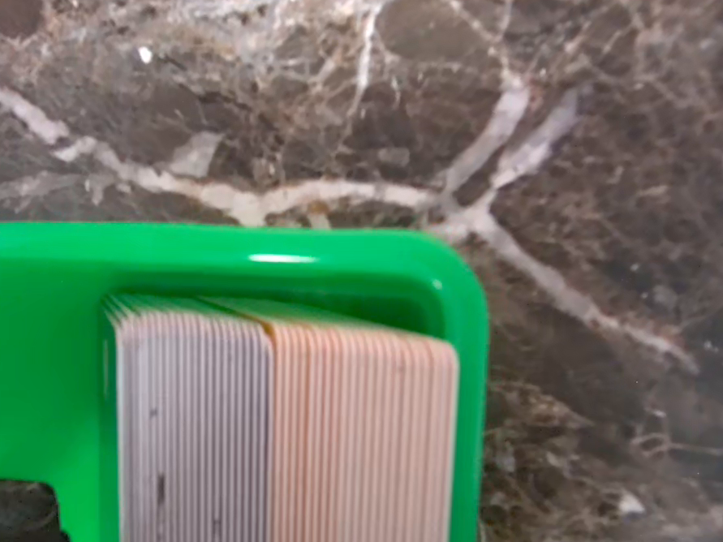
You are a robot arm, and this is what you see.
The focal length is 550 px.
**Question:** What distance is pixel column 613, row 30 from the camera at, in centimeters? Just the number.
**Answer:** 10.4

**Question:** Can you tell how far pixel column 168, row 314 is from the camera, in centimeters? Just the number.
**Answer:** 7.6

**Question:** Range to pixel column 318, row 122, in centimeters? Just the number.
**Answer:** 11.5

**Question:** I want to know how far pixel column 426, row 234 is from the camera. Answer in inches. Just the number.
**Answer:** 4.4

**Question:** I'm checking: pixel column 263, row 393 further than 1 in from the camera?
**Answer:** yes

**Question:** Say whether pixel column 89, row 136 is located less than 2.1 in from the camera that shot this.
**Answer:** no

